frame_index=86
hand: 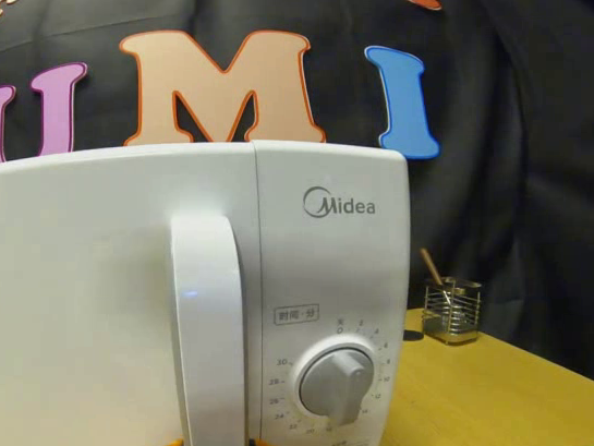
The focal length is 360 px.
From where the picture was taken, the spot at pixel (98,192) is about 10.9 centimetres away.
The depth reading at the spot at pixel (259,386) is 12.9 centimetres.
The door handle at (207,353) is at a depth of 9.4 centimetres.
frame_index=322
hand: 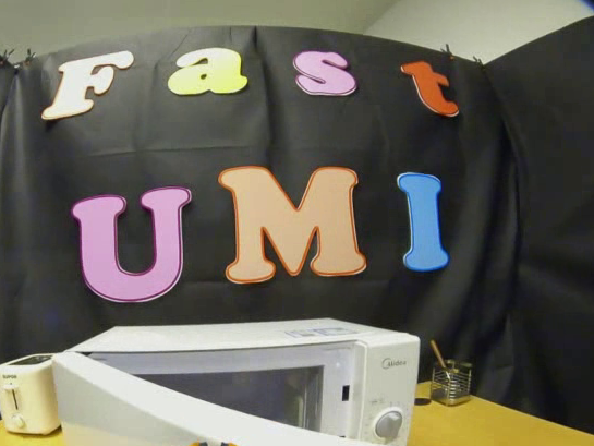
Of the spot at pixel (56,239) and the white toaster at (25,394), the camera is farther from the spot at pixel (56,239).
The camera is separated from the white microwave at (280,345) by 34.8 centimetres.
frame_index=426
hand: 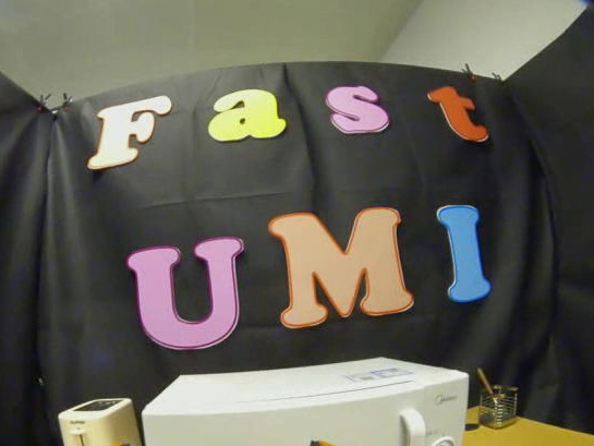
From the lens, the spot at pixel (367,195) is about 92.8 centimetres away.
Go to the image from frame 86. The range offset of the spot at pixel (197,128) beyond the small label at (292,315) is 41.7 centimetres.
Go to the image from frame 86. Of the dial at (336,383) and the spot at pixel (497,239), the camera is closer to the dial at (336,383).
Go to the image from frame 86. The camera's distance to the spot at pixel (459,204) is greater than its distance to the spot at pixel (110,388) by 56.7 centimetres.
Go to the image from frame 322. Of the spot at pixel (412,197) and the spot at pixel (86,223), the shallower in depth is the spot at pixel (86,223).
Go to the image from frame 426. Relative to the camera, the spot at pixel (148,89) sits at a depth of 111.3 centimetres.
